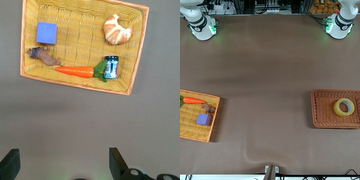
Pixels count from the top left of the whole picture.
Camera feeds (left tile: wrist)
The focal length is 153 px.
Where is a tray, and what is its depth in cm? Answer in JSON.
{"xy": [137, 50], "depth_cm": 49.4}
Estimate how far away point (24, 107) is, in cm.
61.9
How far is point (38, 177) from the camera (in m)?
0.700
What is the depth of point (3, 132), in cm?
65.0
